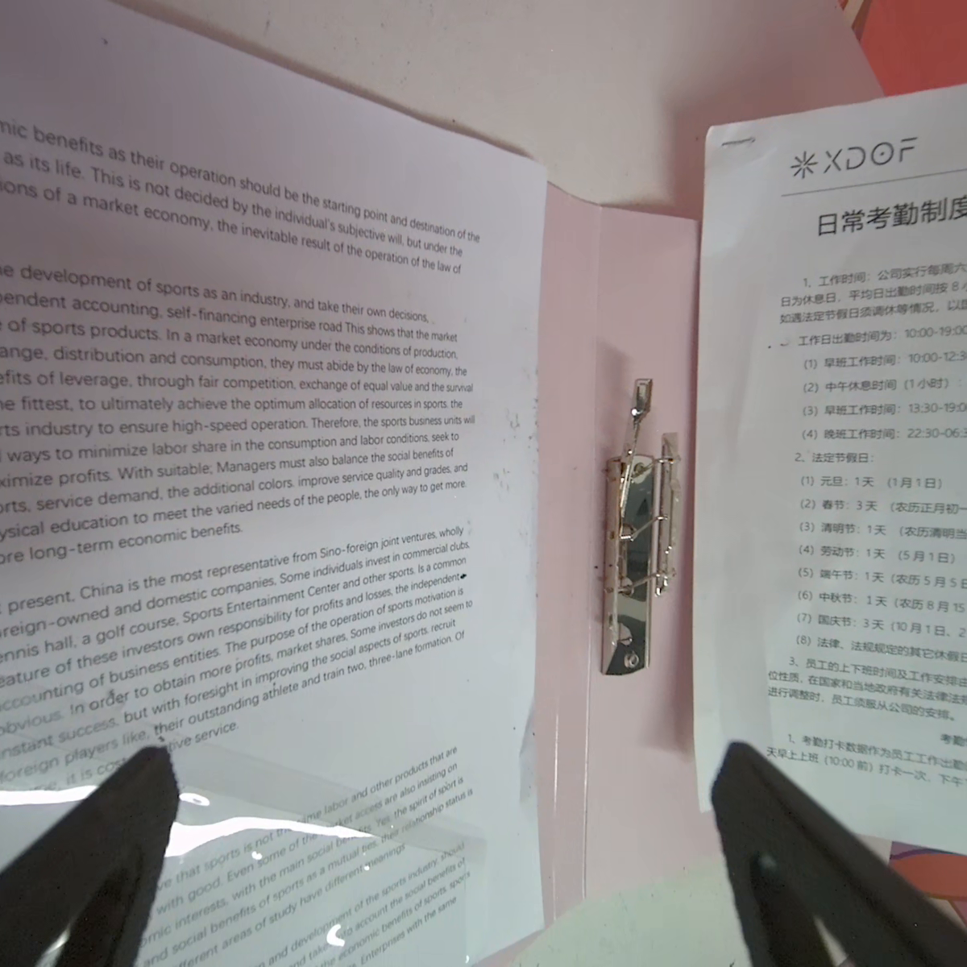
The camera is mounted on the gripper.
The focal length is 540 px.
forward reach from the gripper tips to the sheet @ (949, 602) ... 0.128 metres
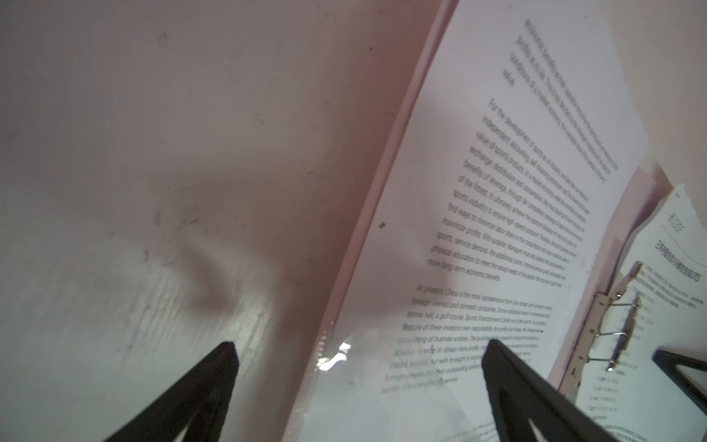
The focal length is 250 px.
forward reach from the gripper tips to the sheet @ (524, 143) ... 0.061 metres
